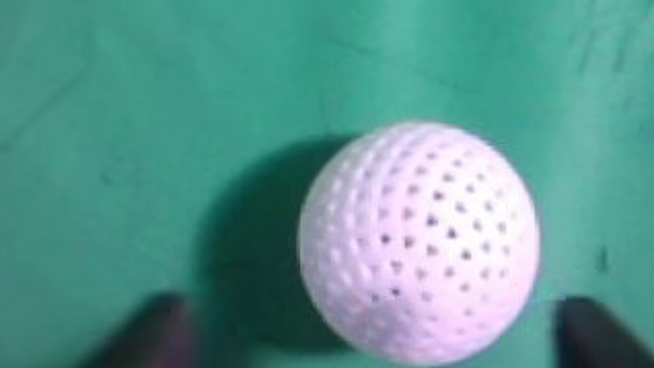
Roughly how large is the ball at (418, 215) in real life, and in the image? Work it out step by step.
Real size ≈ 4.0 cm
Opposite edges: (418, 122), (418, 366)
Size in pixels = 366 - 122 = 244 px
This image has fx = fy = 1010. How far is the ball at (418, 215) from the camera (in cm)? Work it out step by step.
Depth = focal length * real size / size in pixels = 1010 * 4.0 / 244 = 16.6 cm
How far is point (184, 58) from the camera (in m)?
0.195
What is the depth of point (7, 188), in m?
0.198
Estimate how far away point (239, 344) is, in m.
0.197
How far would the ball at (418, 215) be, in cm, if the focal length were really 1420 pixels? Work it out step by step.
Depth = focal length * real size / size in pixels = 1420 * 4.0 / 244 = 23.3 cm
